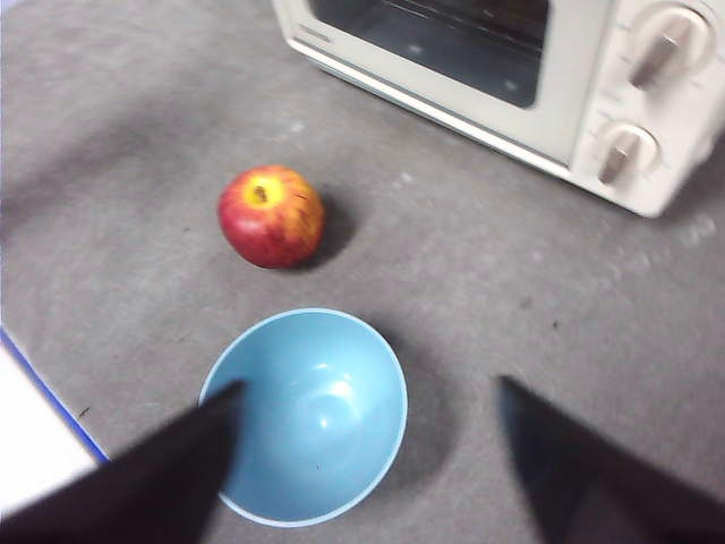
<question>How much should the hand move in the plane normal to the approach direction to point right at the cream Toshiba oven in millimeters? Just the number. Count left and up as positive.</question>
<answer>(-104, +67)</answer>
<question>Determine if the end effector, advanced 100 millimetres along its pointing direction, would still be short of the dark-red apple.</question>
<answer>yes</answer>
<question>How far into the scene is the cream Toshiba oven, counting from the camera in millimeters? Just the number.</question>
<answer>332</answer>
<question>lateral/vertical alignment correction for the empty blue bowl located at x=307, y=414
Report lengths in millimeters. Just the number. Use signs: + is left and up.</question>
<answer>(+42, -136)</answer>
